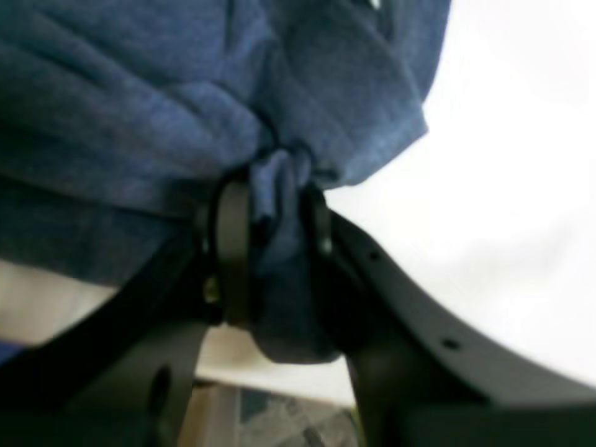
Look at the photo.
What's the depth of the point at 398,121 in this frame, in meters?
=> About 0.125 meters.
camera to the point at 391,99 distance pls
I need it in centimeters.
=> About 12.4 centimeters.
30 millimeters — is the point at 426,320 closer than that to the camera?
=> No.
